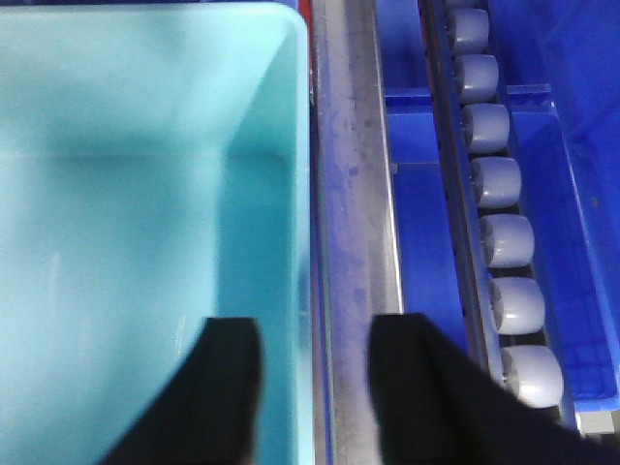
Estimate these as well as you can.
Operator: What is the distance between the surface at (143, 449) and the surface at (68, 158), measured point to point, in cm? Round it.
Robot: My estimate is 24 cm.
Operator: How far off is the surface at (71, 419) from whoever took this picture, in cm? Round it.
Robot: About 24 cm from the camera.
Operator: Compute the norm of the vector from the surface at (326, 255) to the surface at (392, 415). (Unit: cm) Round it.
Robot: It comes to 16 cm.
